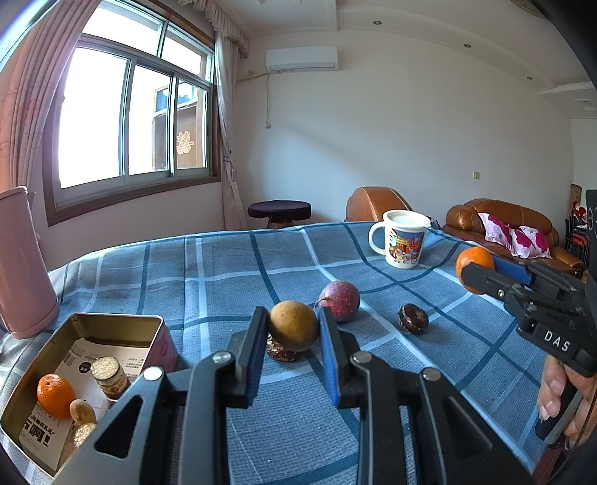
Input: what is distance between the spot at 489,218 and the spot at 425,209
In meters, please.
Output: around 0.795 meters
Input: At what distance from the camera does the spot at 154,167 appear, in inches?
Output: around 56.6 inches
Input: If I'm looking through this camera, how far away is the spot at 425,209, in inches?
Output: around 93.0 inches
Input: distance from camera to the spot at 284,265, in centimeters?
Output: around 40.3 centimeters
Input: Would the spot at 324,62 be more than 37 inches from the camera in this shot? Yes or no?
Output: yes
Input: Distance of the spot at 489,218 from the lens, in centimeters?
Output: around 175.3 centimeters
